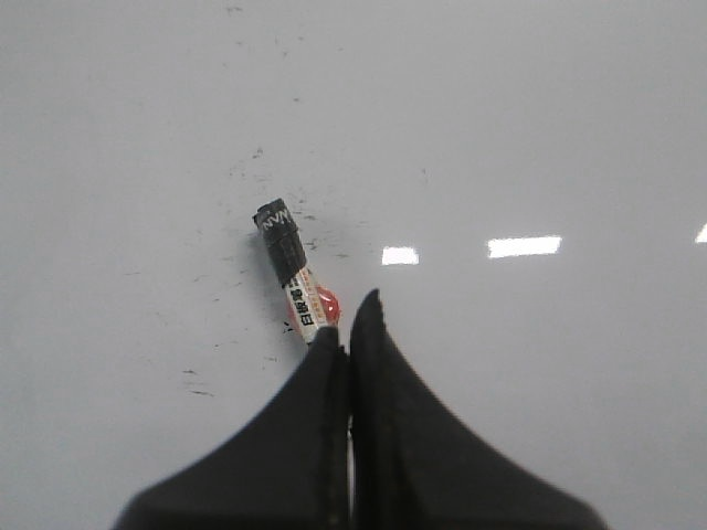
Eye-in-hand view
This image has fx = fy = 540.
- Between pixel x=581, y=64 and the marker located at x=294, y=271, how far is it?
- about 21.7 centimetres
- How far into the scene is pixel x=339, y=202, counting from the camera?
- about 32.9 centimetres
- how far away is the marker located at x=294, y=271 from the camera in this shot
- about 29.8 centimetres
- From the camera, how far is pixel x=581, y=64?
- about 33.7 centimetres
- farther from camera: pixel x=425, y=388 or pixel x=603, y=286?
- pixel x=603, y=286
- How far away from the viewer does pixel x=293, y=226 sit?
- about 30.5 centimetres
